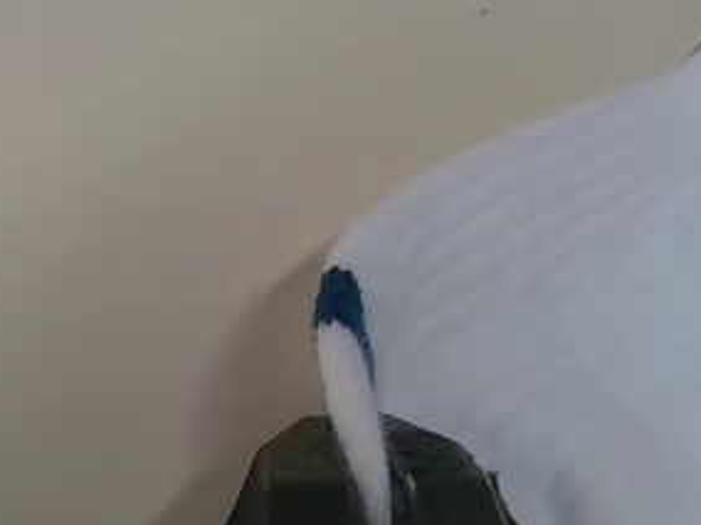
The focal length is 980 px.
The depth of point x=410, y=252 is 4 inches.
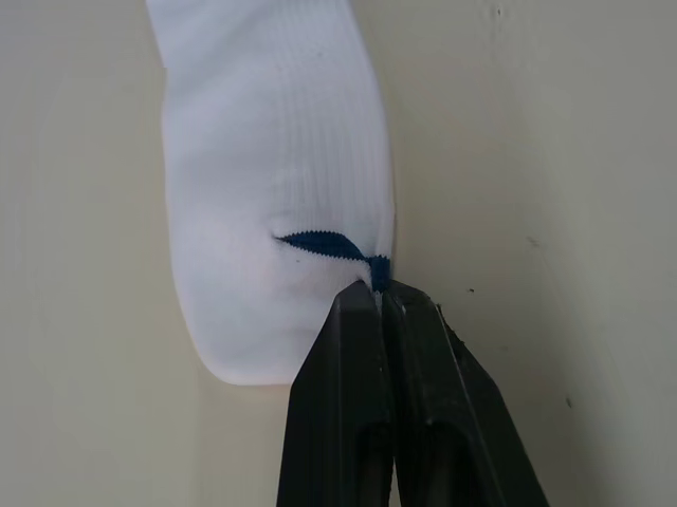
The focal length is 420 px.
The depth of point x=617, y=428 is 4 inches.
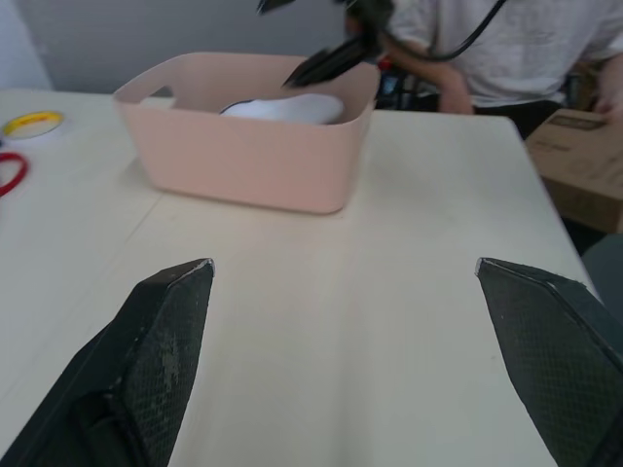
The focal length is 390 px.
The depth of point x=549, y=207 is 16 inches.
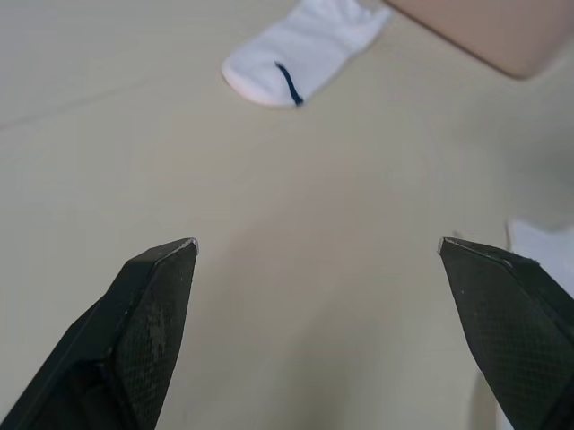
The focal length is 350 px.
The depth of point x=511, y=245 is 9 inches.
